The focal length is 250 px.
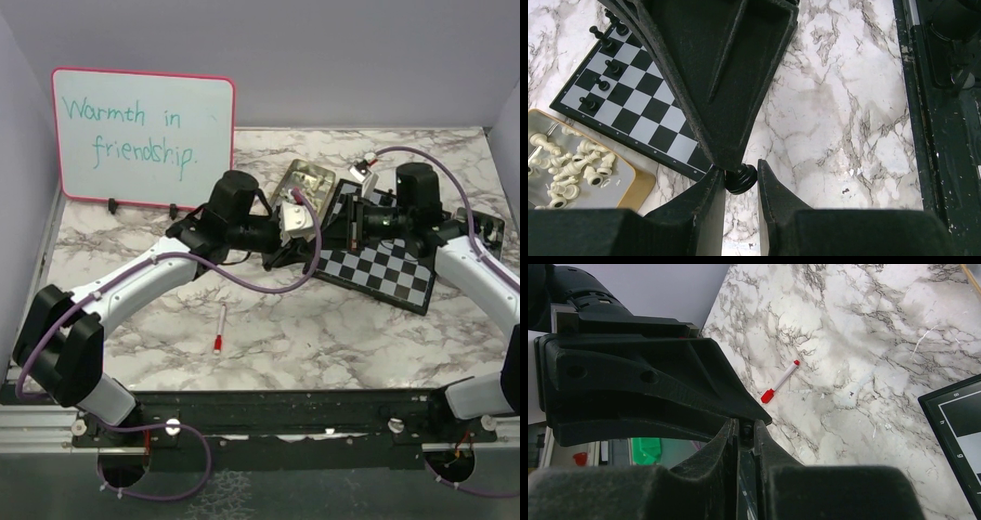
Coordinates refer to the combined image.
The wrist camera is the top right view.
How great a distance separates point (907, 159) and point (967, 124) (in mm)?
97

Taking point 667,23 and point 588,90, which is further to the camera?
point 588,90

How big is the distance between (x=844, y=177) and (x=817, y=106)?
0.342 feet

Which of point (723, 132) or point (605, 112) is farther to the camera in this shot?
point (605, 112)

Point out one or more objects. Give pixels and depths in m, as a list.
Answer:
- shallow tin (640, 188): 0.311 m
- board (636, 105): 0.362 m

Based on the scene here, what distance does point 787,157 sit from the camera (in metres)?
0.338

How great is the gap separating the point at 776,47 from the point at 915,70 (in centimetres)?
34.6

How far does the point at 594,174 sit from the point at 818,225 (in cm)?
37.6

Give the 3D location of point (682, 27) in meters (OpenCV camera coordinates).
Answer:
(-0.030, -0.041, 0.104)

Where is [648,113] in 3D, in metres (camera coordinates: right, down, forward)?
(-0.150, -0.020, 0.356)

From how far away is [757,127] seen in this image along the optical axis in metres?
0.355

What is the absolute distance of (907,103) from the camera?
352mm

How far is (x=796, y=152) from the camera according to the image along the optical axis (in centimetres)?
34.0

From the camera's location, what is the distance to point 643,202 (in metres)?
0.331

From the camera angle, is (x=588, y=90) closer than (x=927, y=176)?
No

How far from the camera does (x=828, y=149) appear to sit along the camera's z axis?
0.338 m

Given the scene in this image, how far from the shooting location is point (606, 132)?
352mm

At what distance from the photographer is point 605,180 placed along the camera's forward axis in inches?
13.55
